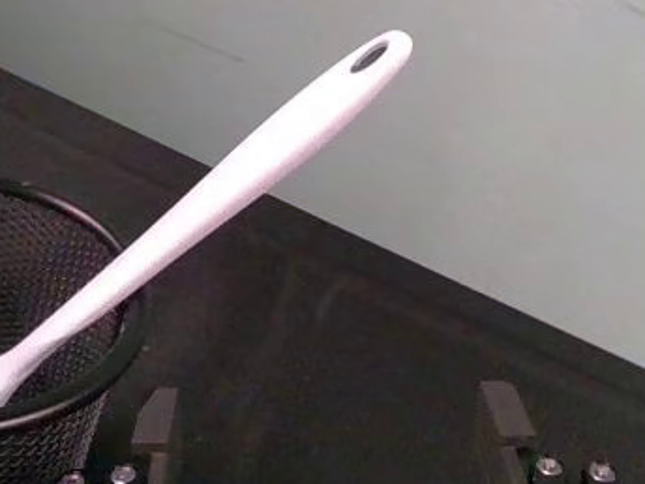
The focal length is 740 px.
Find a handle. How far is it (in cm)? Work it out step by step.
Location: (306, 124)
Endpoints: (16, 365), (408, 38)
Apparent size = √((408 − 16)² + (365 − 38)²) = 510 px
Real size ≈ 12.5 cm
Depth = focal length × real size ÷ apparent size = 740 × 12.5 ÷ 510 = 18.1 cm
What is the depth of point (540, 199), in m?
0.706
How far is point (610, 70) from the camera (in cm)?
64.4
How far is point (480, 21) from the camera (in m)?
0.664
